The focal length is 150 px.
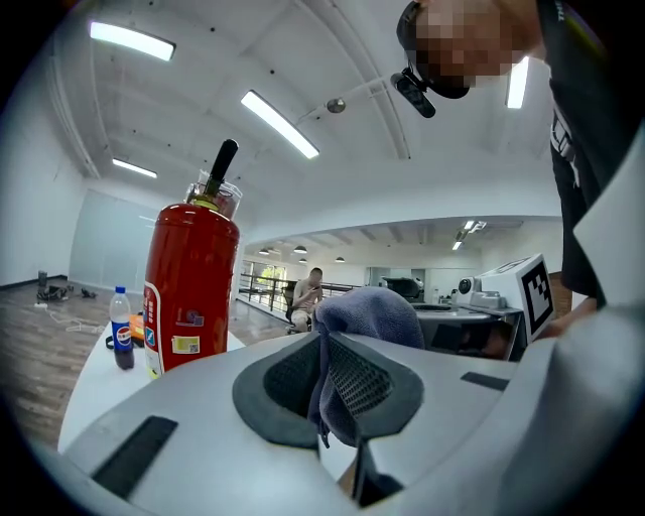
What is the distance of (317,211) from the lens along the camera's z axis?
348.3 cm

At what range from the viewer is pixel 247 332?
243.6 centimetres

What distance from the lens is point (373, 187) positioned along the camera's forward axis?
2.744 m

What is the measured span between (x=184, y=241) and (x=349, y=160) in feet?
11.630

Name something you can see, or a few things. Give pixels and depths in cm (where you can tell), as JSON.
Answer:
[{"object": "extinguisher", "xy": [190, 282], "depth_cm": 14.8}, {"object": "drink bottle", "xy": [121, 332]}, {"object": "cloth", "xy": [369, 306]}]

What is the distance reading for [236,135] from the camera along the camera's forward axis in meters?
2.408

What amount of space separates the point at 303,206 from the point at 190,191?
3800 mm

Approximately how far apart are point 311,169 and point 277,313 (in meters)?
3.682

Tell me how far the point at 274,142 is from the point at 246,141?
2.121 feet

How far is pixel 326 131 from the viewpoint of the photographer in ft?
7.601

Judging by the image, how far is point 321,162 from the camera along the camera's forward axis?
312.5 centimetres

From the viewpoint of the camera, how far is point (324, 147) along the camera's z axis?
2.695 meters

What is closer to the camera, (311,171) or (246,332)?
(246,332)

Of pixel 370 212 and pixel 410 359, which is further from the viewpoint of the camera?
pixel 370 212

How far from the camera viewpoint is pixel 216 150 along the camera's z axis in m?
2.746

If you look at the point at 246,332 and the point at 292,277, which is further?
the point at 292,277

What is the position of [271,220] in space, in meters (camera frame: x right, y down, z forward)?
(-1.624, -1.151, 4.537)

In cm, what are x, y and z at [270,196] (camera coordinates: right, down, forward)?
(-171.8, -197.8, 458.6)
